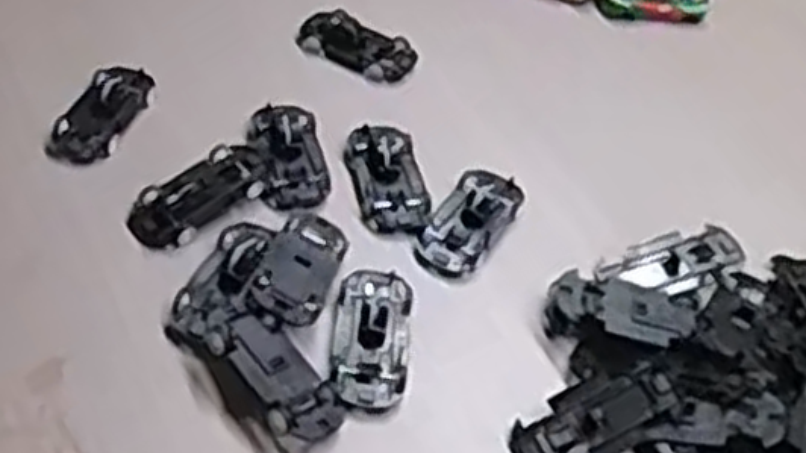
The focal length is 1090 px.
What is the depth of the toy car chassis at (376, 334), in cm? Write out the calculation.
Opposite edges: (376, 271), (364, 415)
Real size ≈ 5.9 cm
Apparent size = √((376 − 364)² + (415 − 271)²) = 144 px
Depth = focal length × real size ÷ apparent size = 1090 × 5.9 ÷ 144 = 44.7 cm
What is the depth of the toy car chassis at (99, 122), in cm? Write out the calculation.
Opposite edges: (137, 68), (63, 163)
Real size ≈ 5.8 cm
Apparent size = √((137 − 63)² + (163 − 68)²) = 120 px
Depth = focal length × real size ÷ apparent size = 1090 × 5.8 ÷ 120 = 52.7 cm
